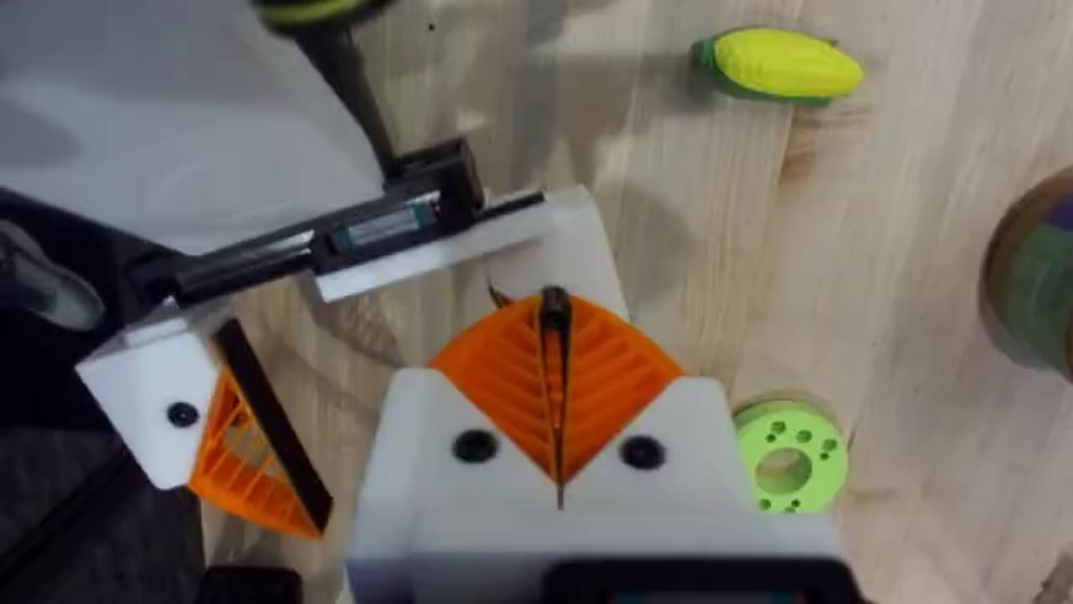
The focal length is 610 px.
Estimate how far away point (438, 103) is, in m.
0.35
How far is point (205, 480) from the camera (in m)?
0.22
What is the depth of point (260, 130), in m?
0.12
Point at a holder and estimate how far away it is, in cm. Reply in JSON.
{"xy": [567, 244], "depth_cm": 18.9}
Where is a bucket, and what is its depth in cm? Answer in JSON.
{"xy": [1040, 277], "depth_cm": 33.5}
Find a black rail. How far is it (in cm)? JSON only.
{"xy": [386, 218], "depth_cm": 17.0}
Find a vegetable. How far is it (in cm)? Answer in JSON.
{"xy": [780, 64], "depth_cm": 31.3}
